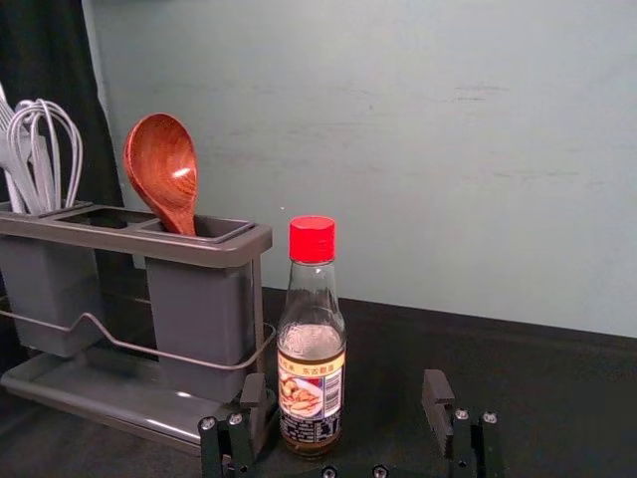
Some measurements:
To pick up the slick soy sauce bottle seen at x=313, y=363, how wide is it across?
Answer:
Roughly 4 centimetres.
